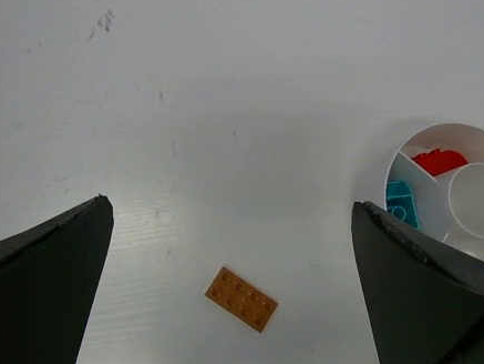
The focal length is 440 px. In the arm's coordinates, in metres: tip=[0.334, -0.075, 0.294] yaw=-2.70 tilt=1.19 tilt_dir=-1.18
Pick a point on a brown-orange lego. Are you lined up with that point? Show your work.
Brown-orange lego: pixel (228, 291)
Going straight down, the gripper lands at: (203, 261)
Offset right in the image ≈ 0.025 m
Offset up in the image ≈ -0.027 m
Image right, in the arm's axes = (cos(yaw), sin(yaw)) = (cos(-2.70), sin(-2.70)) = (-0.904, -0.427)
Image up, in the arm's axes = (-sin(yaw), cos(yaw)) = (0.427, -0.904)
Move = offset right × image right + offset up × image up = 0.025 × (-0.904, -0.427) + (-0.027) × (0.427, -0.904) = (-0.034, 0.014) m
Target = tip + move = (0.334, -0.075) + (-0.034, 0.014) = (0.300, -0.061) m
Distance to move = √((-0.034)² + 0.014²) = 0.037 m
Lined up (within 0.02 m)? 0.037 ≥ 0.02, so no
